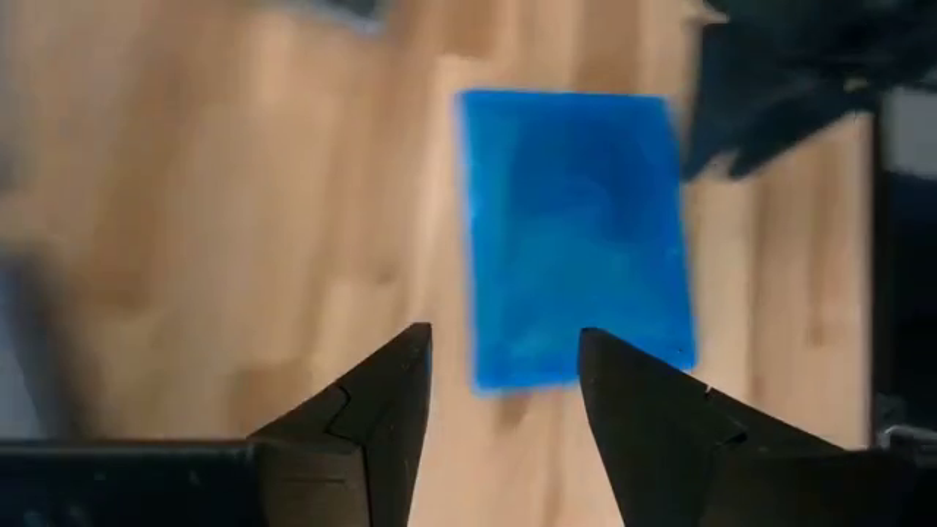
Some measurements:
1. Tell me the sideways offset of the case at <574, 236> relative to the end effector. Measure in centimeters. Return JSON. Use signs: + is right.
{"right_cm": 5}
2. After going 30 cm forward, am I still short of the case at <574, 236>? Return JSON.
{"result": false}
